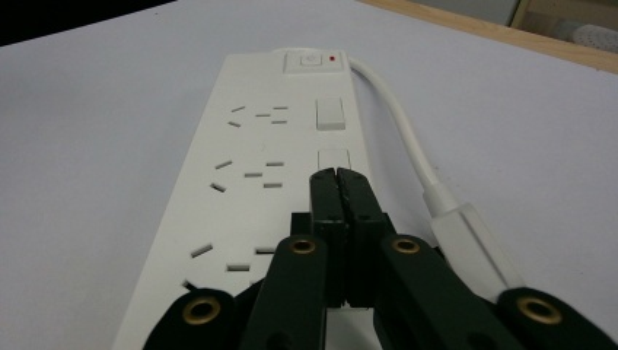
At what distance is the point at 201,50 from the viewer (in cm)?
28.4

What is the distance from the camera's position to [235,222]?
11.9 centimetres

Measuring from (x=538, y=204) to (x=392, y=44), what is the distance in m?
0.184

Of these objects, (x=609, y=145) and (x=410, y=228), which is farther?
(x=609, y=145)

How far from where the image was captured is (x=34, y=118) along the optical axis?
217mm

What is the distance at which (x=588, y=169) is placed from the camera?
165 millimetres

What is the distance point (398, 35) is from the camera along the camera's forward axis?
289 millimetres

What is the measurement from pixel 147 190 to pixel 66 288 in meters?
0.055

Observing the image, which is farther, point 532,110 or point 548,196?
point 532,110

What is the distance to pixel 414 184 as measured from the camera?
0.162 m

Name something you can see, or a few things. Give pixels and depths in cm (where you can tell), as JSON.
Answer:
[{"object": "power strip", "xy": [263, 168], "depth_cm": 13.9}, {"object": "white cable", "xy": [407, 143]}, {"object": "main button", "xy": [312, 60], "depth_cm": 20.2}]

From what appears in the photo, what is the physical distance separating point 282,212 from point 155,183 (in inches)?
3.43

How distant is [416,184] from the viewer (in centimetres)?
16.2

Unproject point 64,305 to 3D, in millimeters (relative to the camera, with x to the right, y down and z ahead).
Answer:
(-96, 52, 124)

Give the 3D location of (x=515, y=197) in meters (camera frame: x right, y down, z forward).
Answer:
(0.101, 0.011, 0.154)

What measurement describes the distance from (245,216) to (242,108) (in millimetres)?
74

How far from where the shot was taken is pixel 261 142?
15.2 centimetres

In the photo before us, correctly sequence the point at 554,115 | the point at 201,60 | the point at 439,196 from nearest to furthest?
the point at 439,196
the point at 554,115
the point at 201,60
